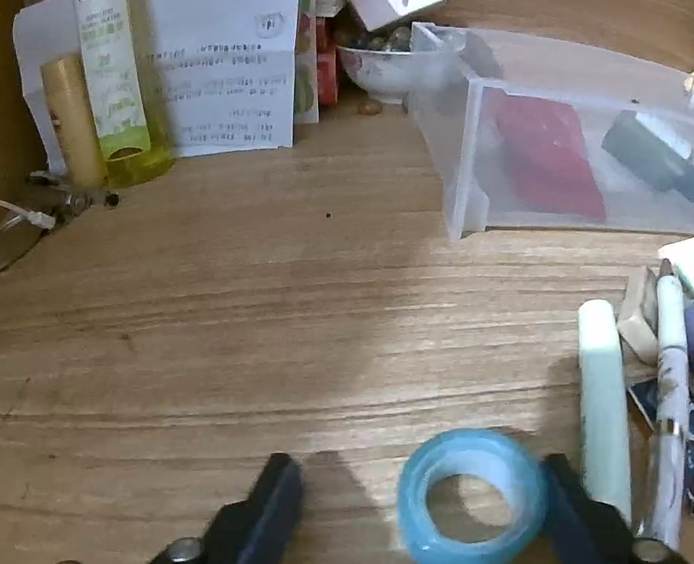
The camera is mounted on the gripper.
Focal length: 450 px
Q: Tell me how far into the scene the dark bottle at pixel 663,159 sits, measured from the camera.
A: 17.6 cm
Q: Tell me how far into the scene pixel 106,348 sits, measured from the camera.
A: 17.0 cm
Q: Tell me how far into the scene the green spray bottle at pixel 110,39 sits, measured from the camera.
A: 21.7 cm
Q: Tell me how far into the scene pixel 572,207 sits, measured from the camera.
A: 20.0 cm
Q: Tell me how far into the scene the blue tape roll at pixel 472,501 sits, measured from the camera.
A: 11.3 cm
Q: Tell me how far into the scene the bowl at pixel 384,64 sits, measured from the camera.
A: 31.2 cm
